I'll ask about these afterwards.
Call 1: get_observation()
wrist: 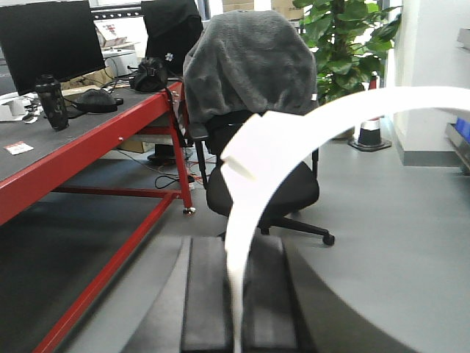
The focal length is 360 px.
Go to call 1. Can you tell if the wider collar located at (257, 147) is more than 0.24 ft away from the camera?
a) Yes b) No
a) Yes
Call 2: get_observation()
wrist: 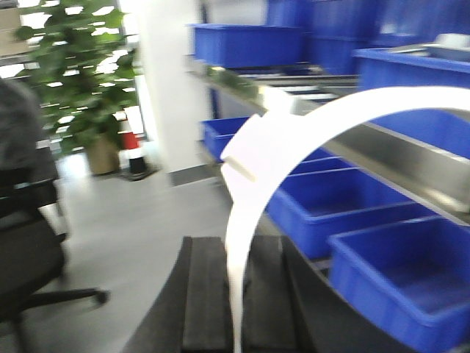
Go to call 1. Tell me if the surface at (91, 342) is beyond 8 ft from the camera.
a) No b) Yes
a) No
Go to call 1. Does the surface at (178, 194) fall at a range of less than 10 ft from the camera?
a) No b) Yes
b) Yes
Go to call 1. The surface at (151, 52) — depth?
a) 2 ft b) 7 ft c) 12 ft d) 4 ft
b) 7 ft
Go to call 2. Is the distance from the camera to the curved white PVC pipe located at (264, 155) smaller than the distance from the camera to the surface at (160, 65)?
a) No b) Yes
b) Yes
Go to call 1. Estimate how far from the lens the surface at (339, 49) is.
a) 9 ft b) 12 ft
a) 9 ft
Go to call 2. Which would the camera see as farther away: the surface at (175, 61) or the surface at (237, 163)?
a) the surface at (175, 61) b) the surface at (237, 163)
a) the surface at (175, 61)
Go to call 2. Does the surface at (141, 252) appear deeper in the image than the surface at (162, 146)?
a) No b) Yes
a) No
